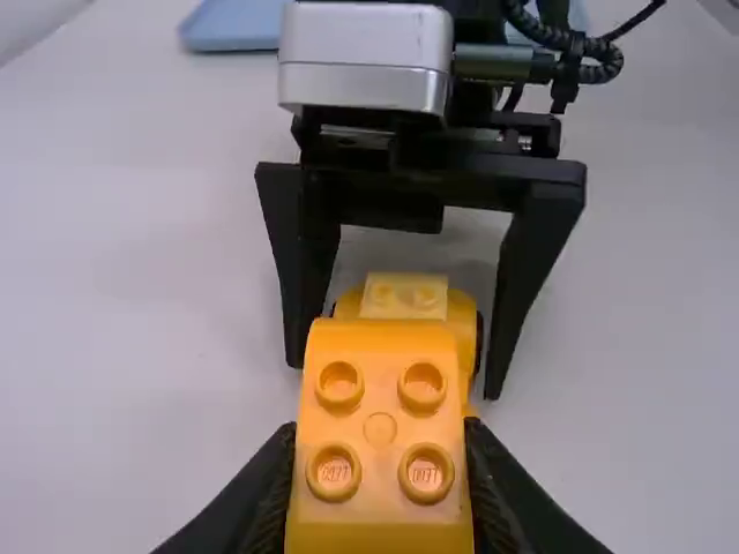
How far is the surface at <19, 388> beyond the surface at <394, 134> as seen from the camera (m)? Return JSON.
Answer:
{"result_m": 0.043}
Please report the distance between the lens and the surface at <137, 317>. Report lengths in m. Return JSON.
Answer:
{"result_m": 0.220}
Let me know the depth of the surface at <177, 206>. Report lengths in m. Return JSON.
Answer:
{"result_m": 0.276}
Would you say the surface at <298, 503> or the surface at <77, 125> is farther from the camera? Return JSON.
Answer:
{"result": "surface at <77, 125>"}
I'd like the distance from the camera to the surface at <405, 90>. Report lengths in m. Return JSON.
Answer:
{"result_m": 0.107}
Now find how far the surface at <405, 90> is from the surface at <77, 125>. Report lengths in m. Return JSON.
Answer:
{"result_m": 0.349}
